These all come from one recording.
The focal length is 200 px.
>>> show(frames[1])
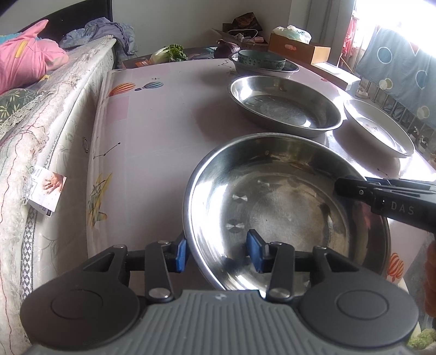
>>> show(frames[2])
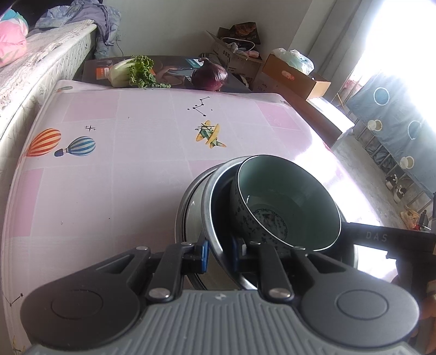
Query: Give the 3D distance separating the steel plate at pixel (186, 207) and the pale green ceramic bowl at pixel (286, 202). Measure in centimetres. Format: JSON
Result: {"result_cm": 11.1}
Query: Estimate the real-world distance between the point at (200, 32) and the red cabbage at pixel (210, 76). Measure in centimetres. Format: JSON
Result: {"result_cm": 136.3}
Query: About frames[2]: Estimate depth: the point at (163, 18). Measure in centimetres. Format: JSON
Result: {"result_cm": 116.3}
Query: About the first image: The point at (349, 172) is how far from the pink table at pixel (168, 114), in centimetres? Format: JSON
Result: {"result_cm": 26.5}
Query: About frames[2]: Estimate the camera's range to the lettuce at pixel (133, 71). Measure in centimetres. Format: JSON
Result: {"result_cm": 39.7}
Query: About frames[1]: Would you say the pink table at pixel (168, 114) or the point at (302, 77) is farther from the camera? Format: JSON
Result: {"result": "point at (302, 77)"}
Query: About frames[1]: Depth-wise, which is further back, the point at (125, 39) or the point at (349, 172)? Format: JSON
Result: {"result": "point at (125, 39)"}
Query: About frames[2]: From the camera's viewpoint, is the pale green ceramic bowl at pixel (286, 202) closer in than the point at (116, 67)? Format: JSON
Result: {"result": true}
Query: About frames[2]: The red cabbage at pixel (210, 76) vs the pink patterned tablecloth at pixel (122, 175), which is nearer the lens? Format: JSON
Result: {"result": "pink patterned tablecloth"}
